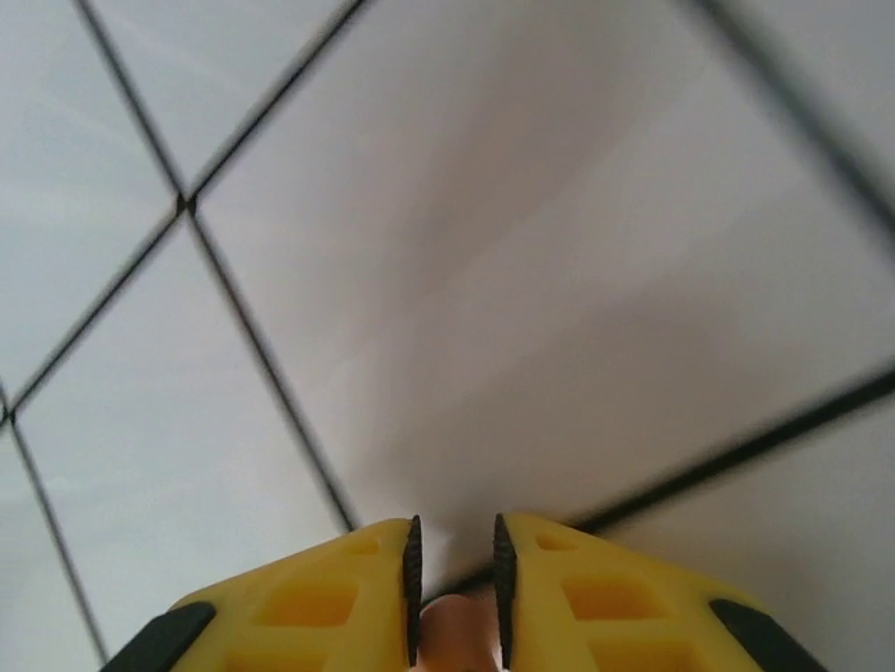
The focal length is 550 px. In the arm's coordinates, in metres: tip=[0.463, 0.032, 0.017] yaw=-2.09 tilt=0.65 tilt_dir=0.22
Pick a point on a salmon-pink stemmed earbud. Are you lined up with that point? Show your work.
Salmon-pink stemmed earbud: at (450, 634)
Going straight down, the gripper lands at: (473, 535)
Gap right in the picture: about -0.001 m
Gap up in the picture: about -0.014 m
Picture right, in the arm's axes = (cos(yaw), sin(yaw)) = (cos(-2.09), sin(-2.09)) = (-0.496, -0.868)
Picture up, in the arm's axes = (-sin(yaw), cos(yaw)) = (0.868, -0.496)
Move = gap right * picture right + gap up * picture up = -0.001 * (-0.496, -0.868) + (-0.014) * (0.868, -0.496) = (-0.012, 0.008) m
Target = tip + move = (0.463, 0.032) + (-0.012, 0.008) = (0.451, 0.040) m
Length of the move = sqrt((-0.012)^2 + 0.008^2) = 0.014 m
Lined up (within 0.02 m)? 0.014 < 0.02, so yes
